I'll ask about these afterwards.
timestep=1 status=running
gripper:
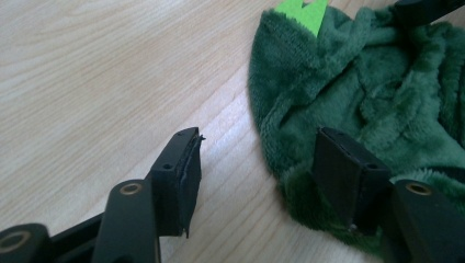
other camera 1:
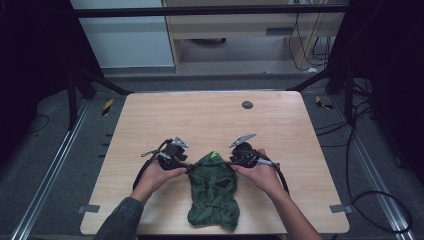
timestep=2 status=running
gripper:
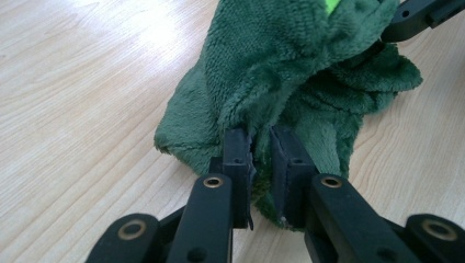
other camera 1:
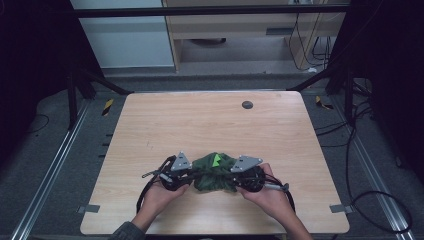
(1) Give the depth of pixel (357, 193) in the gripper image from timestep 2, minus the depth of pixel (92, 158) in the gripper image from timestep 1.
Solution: -5.8 centimeters
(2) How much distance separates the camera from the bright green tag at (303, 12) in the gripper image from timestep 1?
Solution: 13.2 centimeters
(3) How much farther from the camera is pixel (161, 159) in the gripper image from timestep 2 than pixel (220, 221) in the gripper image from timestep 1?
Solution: 3.8 centimeters
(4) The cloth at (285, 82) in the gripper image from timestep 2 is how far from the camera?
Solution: 9.8 centimeters
